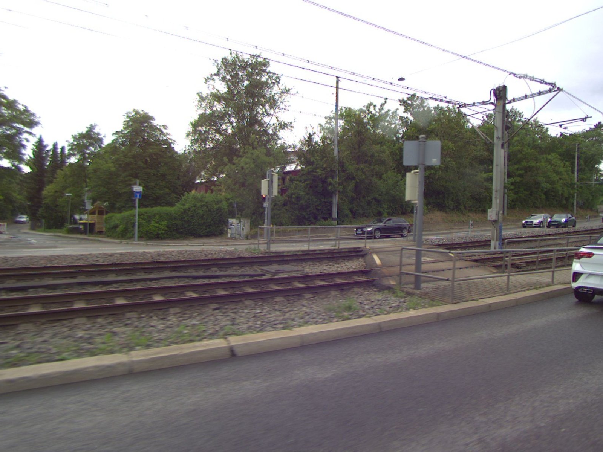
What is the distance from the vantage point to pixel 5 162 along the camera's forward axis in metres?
30.6

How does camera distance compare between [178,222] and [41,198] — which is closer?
[178,222]

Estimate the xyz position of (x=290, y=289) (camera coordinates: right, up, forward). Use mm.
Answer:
(-235, -1240, 7463)

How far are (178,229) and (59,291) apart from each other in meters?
22.9

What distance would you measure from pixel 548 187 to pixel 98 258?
62.2 metres

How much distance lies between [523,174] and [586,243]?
4835cm

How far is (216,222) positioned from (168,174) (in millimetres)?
7690

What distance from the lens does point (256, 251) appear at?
14.1 m

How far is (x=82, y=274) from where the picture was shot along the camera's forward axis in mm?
8787

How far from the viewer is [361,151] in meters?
33.1

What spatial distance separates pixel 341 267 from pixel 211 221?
22.0 m

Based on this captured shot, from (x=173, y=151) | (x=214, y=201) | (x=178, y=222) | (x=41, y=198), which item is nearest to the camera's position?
(x=178, y=222)

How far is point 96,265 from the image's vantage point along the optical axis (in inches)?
407

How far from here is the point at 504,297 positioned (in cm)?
725

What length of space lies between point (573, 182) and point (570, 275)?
240ft

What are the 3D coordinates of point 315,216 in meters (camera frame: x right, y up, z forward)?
(1.16, 0.79, 31.10)

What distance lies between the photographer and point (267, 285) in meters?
7.27

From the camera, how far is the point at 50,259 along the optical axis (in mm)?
10646

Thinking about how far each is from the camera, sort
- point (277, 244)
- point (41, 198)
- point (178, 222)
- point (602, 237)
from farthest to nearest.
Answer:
point (41, 198) → point (178, 222) → point (277, 244) → point (602, 237)

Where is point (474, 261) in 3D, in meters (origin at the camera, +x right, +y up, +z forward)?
(5.26, -1.06, 11.31)

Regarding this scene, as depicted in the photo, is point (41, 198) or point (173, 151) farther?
point (41, 198)

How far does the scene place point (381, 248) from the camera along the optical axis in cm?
1451

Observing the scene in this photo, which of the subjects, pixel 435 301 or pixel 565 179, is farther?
pixel 565 179
